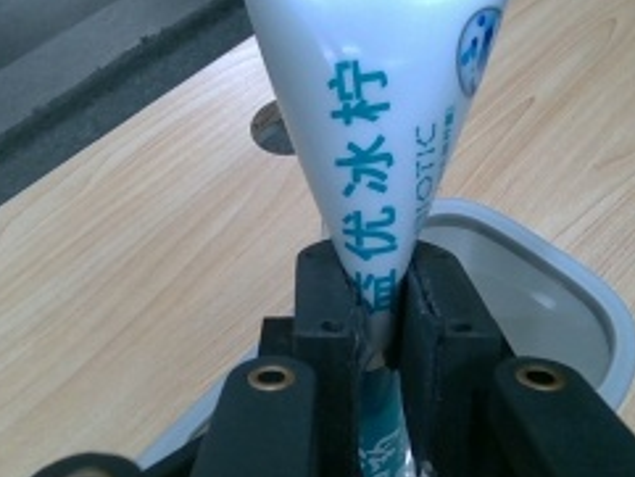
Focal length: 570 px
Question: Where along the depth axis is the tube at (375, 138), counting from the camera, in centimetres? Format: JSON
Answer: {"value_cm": 7.6}

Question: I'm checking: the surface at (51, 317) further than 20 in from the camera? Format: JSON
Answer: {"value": false}

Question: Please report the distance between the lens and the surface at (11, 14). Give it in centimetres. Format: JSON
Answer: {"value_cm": 149.1}

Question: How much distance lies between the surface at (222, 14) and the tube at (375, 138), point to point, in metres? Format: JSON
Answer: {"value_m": 1.475}

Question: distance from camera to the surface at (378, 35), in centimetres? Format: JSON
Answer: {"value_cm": 6.9}

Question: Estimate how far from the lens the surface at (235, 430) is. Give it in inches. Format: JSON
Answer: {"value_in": 2.5}

